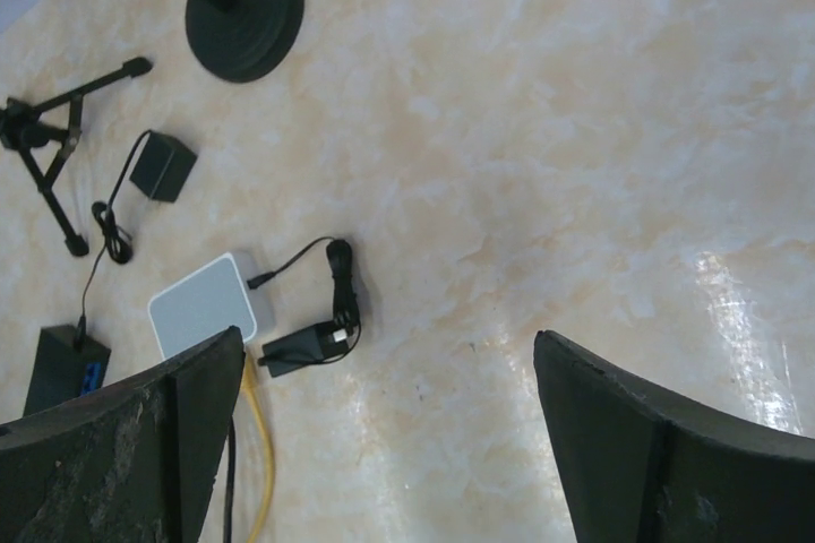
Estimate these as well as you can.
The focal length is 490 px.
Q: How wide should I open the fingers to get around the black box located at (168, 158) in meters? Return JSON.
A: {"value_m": 0.041}
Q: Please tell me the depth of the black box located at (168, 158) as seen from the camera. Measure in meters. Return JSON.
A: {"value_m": 0.396}
